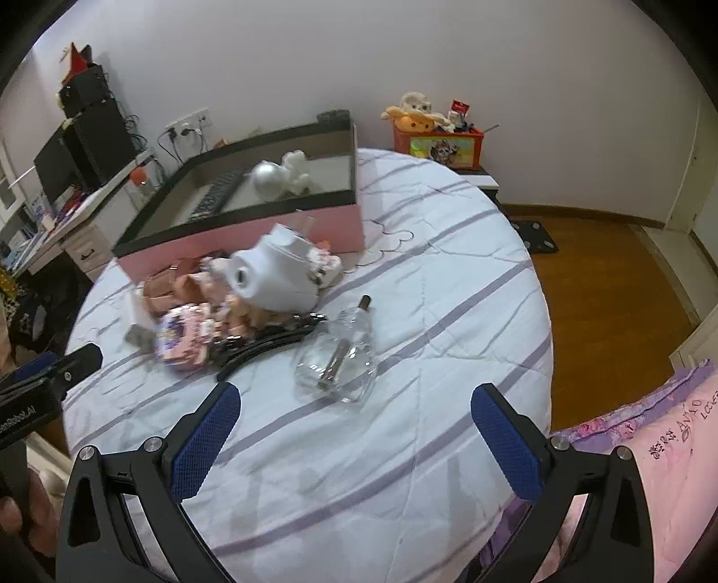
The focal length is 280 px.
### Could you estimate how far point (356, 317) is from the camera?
7.2 inches

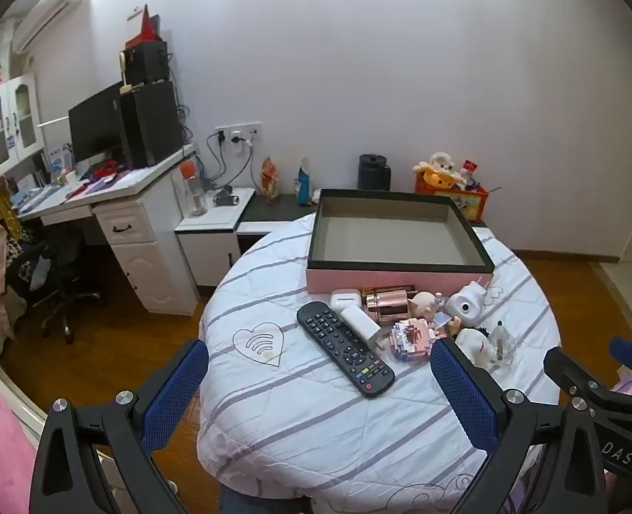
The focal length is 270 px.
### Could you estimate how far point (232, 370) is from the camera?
11.3 inches

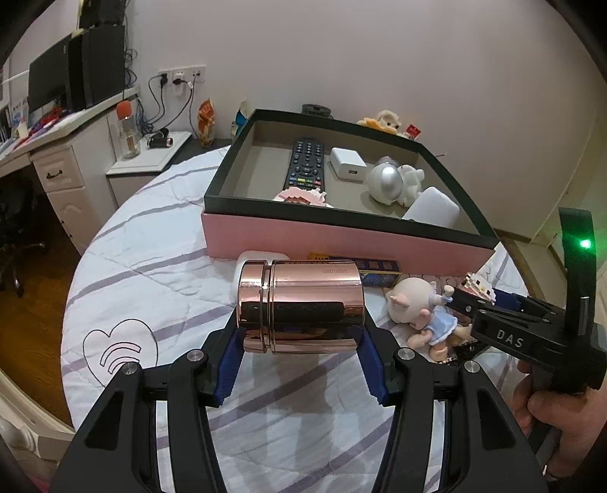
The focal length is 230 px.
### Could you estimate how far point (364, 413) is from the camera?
4.6 inches

